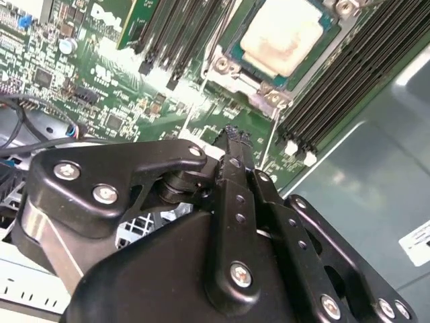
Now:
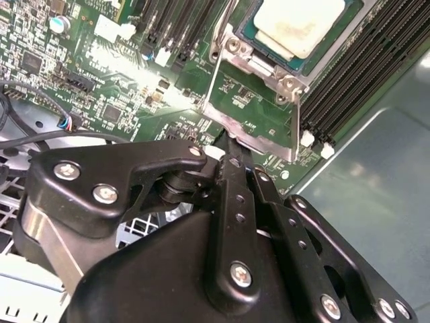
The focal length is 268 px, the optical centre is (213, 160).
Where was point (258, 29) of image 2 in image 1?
[244, 51]
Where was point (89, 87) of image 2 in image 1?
[94, 99]
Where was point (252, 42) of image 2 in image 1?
[240, 62]
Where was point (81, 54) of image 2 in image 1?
[87, 71]
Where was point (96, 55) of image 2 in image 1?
[100, 71]
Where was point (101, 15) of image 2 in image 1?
[104, 37]
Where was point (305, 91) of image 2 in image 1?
[289, 105]
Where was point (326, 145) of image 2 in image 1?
[309, 153]
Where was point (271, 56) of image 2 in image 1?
[257, 73]
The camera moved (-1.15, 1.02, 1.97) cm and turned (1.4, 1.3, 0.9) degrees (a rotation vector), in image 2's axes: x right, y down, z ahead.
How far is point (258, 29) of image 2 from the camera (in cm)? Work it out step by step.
Same point in image 1: (244, 51)
Lens distortion: small
Corrected for the turn = (244, 51) rotated by (-1.4, -1.3, -0.9) degrees = (236, 58)
Parallax in y = 58 - 29 = 29 px
Pixels from centre = 58 - 160 = -102 px
Depth = (focal length * move down - pixels from centre * move ahead) / parallax = (268 * 1.02 - (-102) * 1.97) / 29 = (273.36 - (-200.94)) / 29 = 474.3 / 29 = 16.4 cm
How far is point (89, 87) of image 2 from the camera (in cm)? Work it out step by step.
Same point in image 1: (94, 99)
Lens distortion: small
Corrected for the turn = (94, 99) rotated by (-1.4, -1.3, -0.9) degrees = (86, 107)
Parallax in y = 107 - 87 = 20 px
Pixels from centre = 107 - 160 = -53 px
Depth = (focal length * move down - pixels from centre * move ahead) / parallax = (268 * 1.02 - (-53) * 1.97) / 20 = (273.36 - (-104.41)) / 20 = 377.77 / 20 = 18.9 cm
